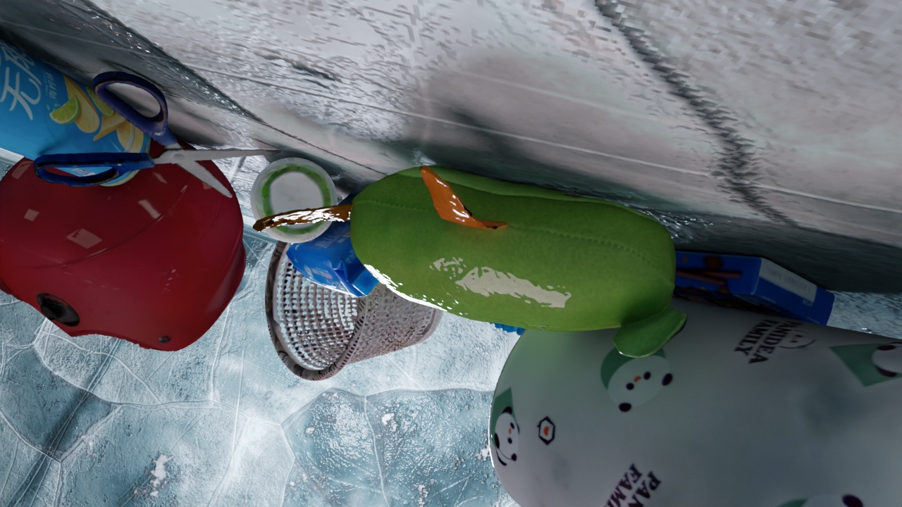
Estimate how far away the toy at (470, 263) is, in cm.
39.4
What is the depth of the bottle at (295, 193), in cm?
59.3
